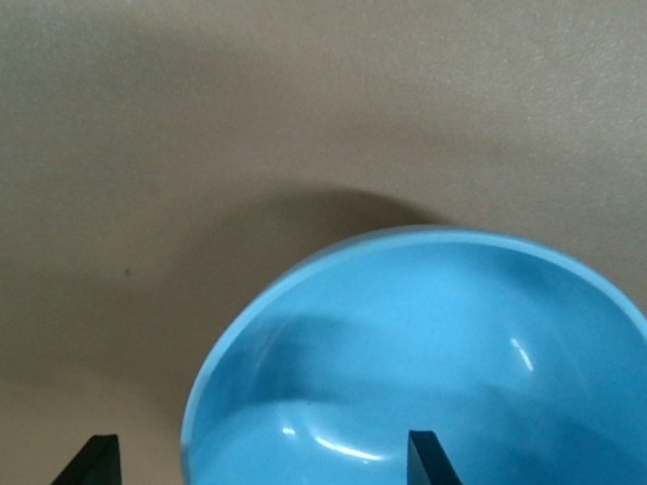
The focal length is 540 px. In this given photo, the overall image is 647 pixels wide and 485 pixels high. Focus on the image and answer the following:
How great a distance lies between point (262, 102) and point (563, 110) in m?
0.096

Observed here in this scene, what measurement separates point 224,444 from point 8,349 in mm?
93

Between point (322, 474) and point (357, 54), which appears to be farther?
point (322, 474)

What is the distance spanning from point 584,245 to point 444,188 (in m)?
0.054

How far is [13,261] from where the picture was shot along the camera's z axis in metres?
0.181

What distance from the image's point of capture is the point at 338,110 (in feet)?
0.559

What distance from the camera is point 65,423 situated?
20.1cm

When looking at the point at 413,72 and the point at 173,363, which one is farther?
the point at 173,363

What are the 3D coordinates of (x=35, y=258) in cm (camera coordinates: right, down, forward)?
(-10.1, 0.5, 18.1)

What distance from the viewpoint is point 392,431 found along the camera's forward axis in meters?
0.197

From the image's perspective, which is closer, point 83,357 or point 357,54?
point 357,54

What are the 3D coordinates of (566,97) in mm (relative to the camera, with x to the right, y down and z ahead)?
(77, -46, 172)

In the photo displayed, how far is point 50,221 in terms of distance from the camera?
0.582 feet

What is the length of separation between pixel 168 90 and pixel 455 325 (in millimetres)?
123

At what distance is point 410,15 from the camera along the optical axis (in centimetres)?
16.3

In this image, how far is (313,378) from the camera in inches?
7.46

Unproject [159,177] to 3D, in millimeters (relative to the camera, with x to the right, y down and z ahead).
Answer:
(-54, -22, 175)

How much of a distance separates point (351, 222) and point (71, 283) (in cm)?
10.1

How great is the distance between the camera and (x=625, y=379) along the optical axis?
0.153 m

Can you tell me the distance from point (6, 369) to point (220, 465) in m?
0.096

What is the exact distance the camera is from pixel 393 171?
0.177 metres
